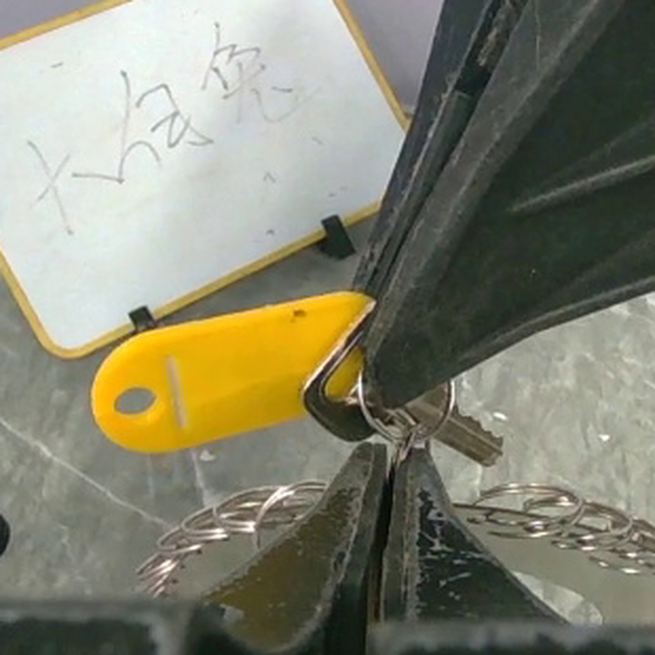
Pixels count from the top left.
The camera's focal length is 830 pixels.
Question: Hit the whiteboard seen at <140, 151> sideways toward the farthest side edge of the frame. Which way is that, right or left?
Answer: Right

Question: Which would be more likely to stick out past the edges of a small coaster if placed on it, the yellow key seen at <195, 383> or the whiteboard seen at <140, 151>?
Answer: The whiteboard

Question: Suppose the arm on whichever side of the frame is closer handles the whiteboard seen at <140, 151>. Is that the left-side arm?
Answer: Yes

